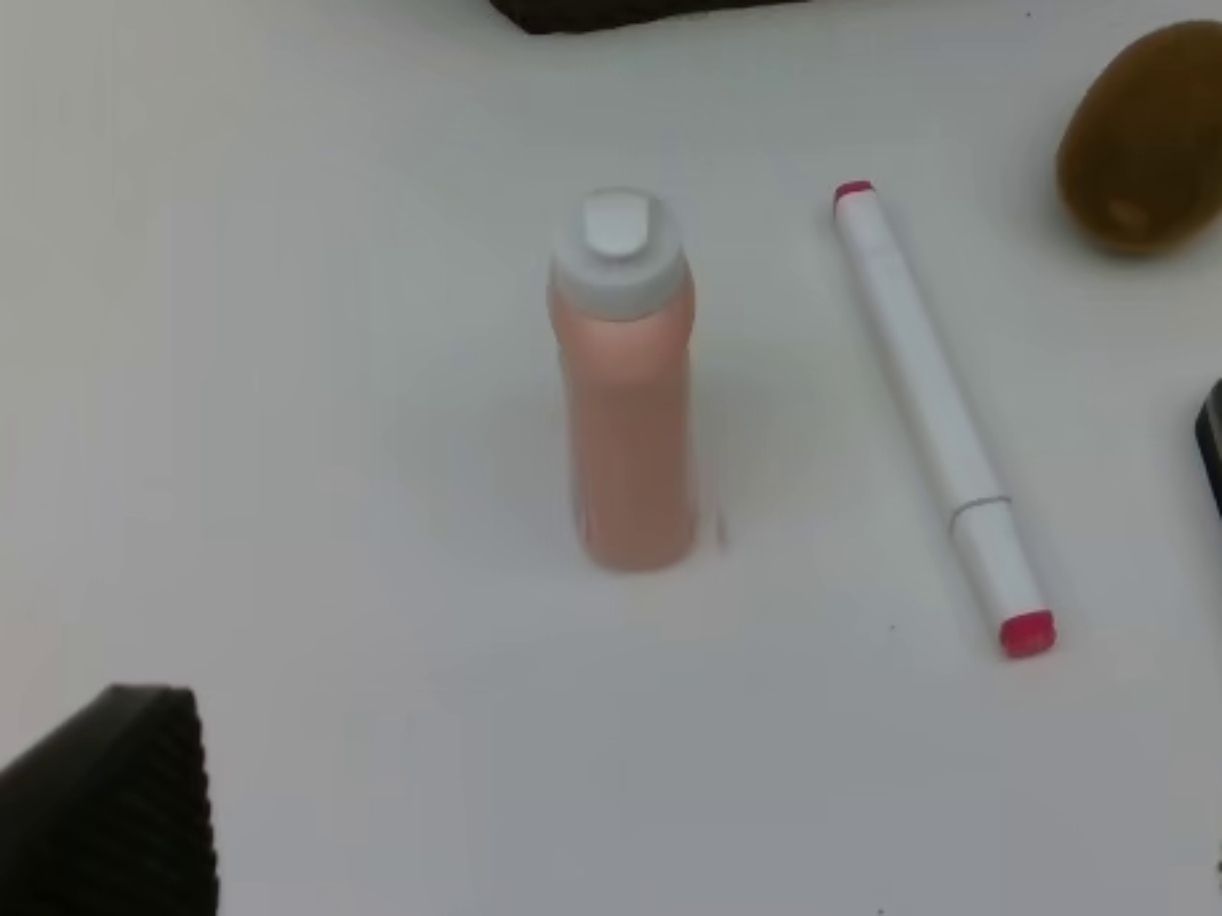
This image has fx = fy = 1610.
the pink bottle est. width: 1.2 inches
